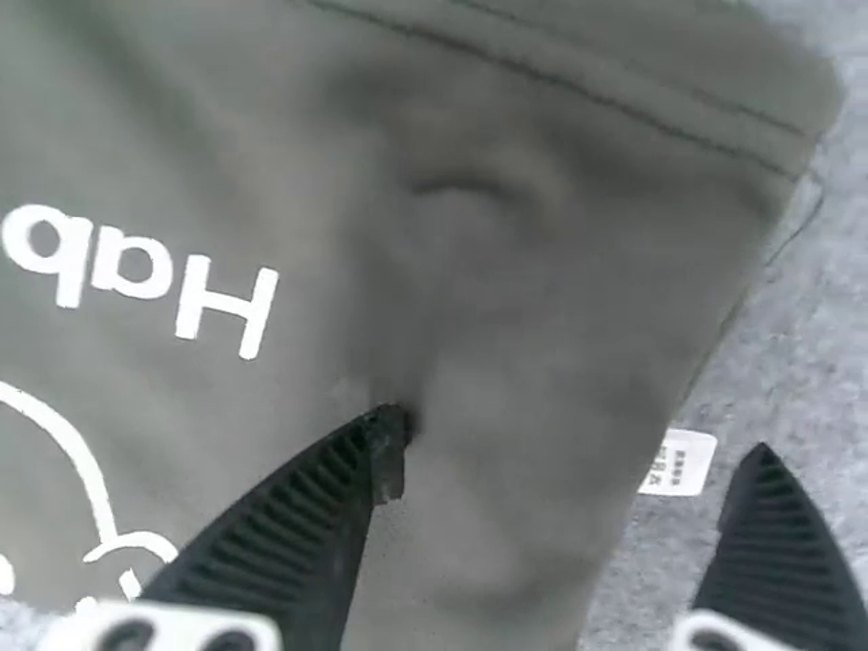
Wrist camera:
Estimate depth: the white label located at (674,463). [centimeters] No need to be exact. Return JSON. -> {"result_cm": 15}
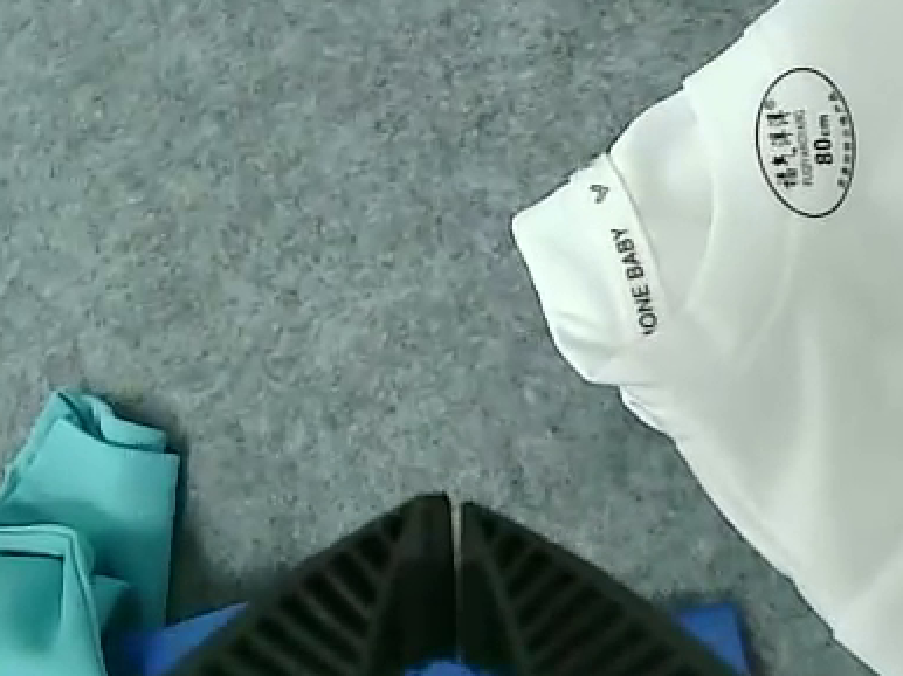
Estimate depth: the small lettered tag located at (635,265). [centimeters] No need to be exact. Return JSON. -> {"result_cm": 23}
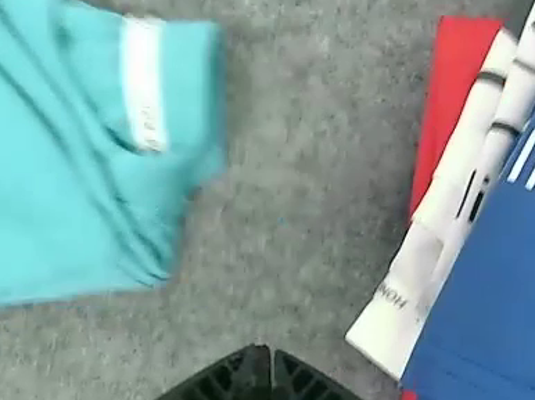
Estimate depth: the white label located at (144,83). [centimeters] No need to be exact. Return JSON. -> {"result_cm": 21}
